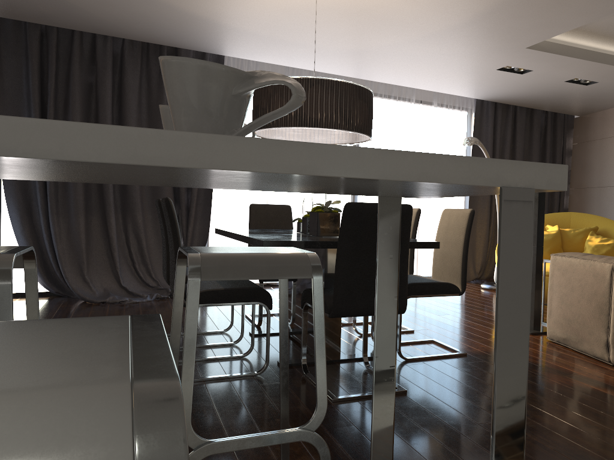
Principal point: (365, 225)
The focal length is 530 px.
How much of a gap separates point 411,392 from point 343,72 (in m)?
4.18

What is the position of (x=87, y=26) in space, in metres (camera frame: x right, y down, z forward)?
(-2.47, -1.77, 4.69)

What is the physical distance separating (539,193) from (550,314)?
0.98 meters

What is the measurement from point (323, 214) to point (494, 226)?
16.2 ft

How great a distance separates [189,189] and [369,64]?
92.6 inches

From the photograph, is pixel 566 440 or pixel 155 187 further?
pixel 155 187

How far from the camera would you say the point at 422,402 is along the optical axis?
2.57 meters

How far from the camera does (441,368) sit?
3.15 meters

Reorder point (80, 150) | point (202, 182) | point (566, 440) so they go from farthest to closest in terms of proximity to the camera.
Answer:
point (566, 440) > point (202, 182) > point (80, 150)

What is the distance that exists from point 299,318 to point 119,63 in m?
3.46

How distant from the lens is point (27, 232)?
16.2 feet

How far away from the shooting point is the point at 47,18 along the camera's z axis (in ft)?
14.9

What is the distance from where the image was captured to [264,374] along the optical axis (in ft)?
9.64

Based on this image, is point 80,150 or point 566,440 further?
point 566,440

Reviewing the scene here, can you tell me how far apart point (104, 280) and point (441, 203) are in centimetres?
439

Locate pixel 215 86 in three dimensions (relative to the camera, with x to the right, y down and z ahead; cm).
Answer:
(-20, -19, 71)

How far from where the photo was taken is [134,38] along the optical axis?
499 centimetres

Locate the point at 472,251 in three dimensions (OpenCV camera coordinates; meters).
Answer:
(1.49, 0.38, 7.34)

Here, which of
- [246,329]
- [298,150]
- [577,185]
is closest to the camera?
[298,150]

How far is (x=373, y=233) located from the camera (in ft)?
8.40

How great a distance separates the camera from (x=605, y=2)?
12.5ft

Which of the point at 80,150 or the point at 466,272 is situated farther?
the point at 466,272

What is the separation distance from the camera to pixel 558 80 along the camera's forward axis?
6.03 meters
